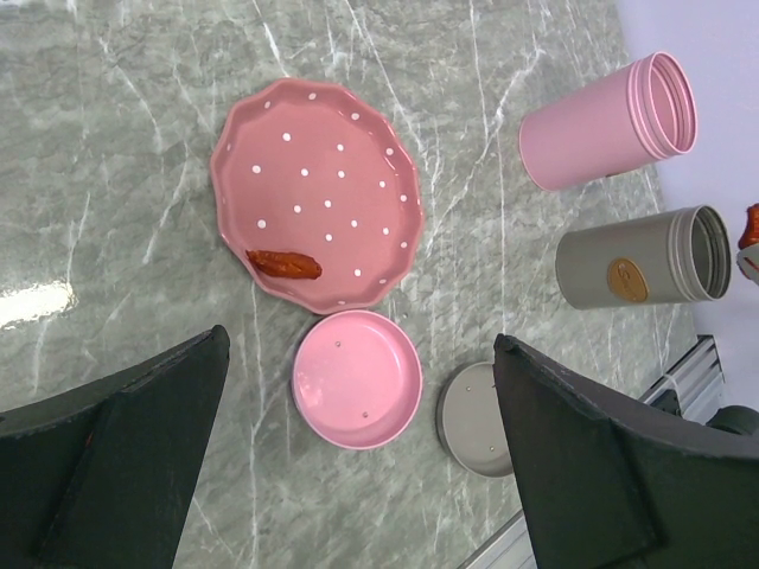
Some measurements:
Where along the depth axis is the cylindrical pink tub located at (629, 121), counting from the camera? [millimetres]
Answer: ~462 millimetres
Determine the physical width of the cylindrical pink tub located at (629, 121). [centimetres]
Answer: ~10.1 centimetres
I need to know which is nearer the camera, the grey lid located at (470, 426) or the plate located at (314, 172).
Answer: The plate
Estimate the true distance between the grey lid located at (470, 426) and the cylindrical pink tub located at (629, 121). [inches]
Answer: ~13.6 inches
